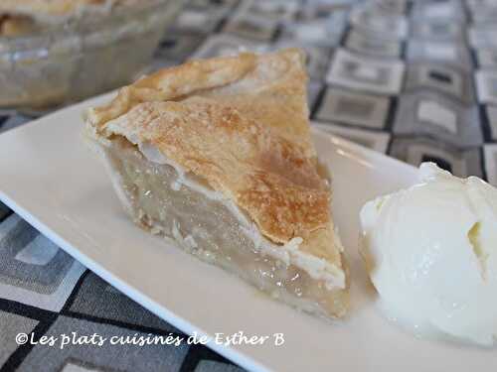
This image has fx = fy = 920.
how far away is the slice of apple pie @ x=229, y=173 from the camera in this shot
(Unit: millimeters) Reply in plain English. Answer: Along the camera's viewing axis, the slice of apple pie @ x=229, y=173 is 309 millimeters out.
